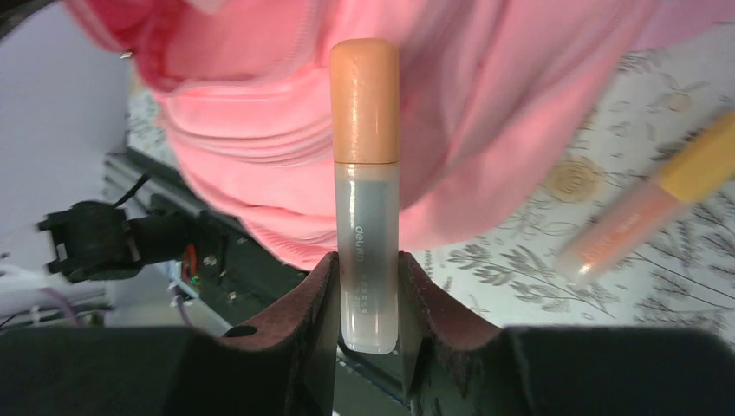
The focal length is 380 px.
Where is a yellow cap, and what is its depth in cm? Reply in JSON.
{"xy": [699, 162], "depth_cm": 18.1}
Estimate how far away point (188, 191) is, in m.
0.52
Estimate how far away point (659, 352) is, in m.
0.03
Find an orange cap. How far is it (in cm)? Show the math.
Position in the image: (365, 104)
Edge pixels: (364, 39), (364, 163)
Span in pixels = 163 − 39 = 124 px
Physical span ≈ 4.0 cm
Distance from the camera = focal length × physical span / span in pixels = 380 × 4.0 / 124 = 12.3 cm
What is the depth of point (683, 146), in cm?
19.7
